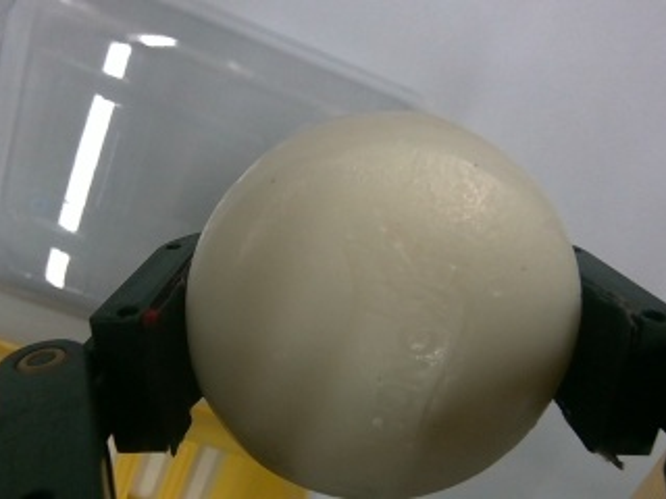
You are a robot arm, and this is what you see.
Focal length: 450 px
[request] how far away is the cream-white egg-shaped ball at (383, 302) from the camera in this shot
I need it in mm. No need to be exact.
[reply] 70 mm
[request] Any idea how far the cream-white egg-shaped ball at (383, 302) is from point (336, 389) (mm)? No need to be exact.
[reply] 17 mm
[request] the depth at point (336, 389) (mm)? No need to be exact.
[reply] 73 mm
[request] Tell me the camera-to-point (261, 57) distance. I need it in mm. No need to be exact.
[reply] 131 mm
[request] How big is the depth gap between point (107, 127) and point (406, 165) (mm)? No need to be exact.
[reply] 67 mm
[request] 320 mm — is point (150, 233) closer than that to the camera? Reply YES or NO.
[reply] YES
